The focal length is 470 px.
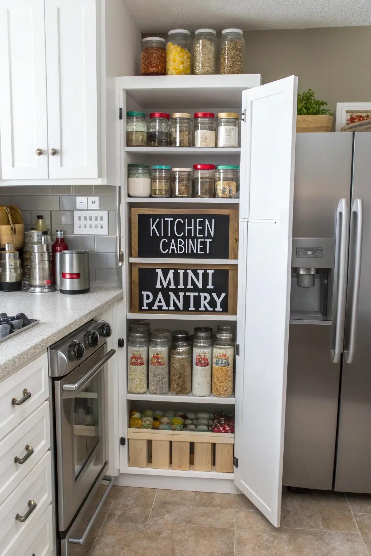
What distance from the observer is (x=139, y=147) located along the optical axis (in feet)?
7.57

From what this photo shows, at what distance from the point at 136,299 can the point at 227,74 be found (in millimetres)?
1179

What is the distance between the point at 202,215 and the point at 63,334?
39.2 inches

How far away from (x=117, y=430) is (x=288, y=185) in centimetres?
150

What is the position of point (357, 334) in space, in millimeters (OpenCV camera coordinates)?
(809, 267, 2232)

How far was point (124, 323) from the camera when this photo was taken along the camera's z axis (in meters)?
2.42

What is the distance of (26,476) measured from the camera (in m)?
1.47

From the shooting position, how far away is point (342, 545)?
2053 millimetres

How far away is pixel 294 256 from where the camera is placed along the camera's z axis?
216cm

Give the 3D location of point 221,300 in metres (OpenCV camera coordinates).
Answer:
(0.18, 0.12, 2.40)

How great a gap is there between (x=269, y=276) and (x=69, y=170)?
1.04 m

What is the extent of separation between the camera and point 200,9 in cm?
231

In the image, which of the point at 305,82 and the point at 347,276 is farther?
the point at 305,82

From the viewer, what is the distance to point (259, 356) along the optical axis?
2.16 m

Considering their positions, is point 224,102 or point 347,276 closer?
point 347,276

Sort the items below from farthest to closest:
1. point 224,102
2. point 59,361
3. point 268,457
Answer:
1. point 224,102
2. point 268,457
3. point 59,361

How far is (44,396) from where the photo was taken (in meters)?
1.58

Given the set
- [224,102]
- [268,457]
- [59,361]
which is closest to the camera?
[59,361]

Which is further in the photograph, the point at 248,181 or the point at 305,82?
the point at 305,82

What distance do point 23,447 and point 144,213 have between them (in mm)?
1295

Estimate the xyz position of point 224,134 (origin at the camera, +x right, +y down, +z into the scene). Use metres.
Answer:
(0.19, -0.70, 2.29)

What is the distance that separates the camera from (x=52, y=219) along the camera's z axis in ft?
8.61

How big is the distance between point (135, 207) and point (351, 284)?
3.68 ft
